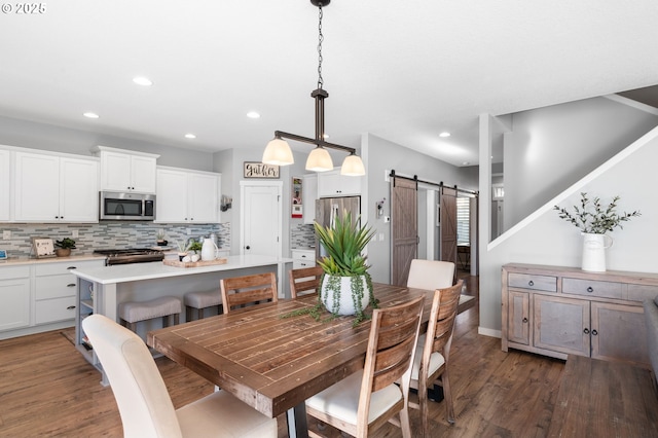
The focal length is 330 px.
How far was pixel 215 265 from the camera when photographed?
3.39 metres

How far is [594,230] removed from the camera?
10.3 feet

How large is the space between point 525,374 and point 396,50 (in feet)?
9.62

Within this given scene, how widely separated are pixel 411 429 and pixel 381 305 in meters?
0.79

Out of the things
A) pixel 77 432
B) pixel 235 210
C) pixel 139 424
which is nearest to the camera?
pixel 139 424

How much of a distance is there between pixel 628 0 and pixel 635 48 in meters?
0.77

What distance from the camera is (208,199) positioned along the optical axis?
18.9ft

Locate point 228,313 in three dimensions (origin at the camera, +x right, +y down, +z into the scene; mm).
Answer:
(-617, 579, 2029)

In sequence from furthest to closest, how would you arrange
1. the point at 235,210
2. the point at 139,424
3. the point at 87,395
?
the point at 235,210, the point at 87,395, the point at 139,424

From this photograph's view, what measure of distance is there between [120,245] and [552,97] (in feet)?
19.5

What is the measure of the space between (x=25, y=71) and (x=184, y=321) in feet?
8.69

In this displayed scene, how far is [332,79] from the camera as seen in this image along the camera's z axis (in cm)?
300

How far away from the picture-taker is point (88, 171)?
14.6 feet

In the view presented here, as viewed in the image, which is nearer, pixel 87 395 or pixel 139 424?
pixel 139 424

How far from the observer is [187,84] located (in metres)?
3.11

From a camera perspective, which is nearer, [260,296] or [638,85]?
[260,296]

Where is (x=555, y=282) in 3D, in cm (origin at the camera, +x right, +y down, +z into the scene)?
(215, 60, 312)

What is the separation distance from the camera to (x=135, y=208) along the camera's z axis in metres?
4.80

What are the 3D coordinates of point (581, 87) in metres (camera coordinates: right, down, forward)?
(2.43, -1.26, 3.17)

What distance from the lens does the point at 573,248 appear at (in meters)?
3.41

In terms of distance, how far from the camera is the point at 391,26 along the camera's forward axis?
2.15 meters

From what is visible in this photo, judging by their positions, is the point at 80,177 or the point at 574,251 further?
the point at 80,177

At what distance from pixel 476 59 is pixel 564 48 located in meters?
0.61
